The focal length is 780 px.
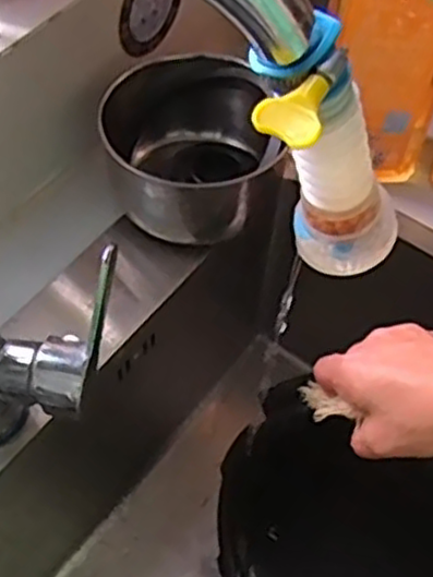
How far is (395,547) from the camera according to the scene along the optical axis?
1.934ft

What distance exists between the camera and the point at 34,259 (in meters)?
0.586

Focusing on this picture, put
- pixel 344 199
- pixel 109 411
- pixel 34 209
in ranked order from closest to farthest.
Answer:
pixel 344 199, pixel 34 209, pixel 109 411

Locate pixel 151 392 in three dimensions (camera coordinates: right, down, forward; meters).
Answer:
(-0.063, 0.100, 0.740)

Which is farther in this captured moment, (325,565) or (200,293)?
(200,293)

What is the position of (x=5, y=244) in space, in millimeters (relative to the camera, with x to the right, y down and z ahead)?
(-154, -32, 565)

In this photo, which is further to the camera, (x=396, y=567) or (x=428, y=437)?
(x=396, y=567)

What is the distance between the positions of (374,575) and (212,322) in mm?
276

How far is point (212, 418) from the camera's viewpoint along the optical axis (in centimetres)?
73.9

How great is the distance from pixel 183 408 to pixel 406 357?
35.1cm

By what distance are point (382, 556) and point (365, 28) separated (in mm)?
383

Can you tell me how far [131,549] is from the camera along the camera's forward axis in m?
0.662

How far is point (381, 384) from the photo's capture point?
0.432 meters

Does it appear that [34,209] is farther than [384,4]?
Yes

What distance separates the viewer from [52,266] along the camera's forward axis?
1.956ft

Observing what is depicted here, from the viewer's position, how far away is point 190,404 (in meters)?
0.748

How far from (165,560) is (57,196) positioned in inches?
12.96

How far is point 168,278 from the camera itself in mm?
622

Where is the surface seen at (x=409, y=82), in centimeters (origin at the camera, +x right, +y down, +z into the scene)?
(13.5, -14.4, 56.4)

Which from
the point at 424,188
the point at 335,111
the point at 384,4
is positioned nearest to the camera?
the point at 335,111

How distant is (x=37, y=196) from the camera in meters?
0.575

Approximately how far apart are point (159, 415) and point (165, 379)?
0.115 ft

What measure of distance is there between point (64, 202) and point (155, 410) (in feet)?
0.795
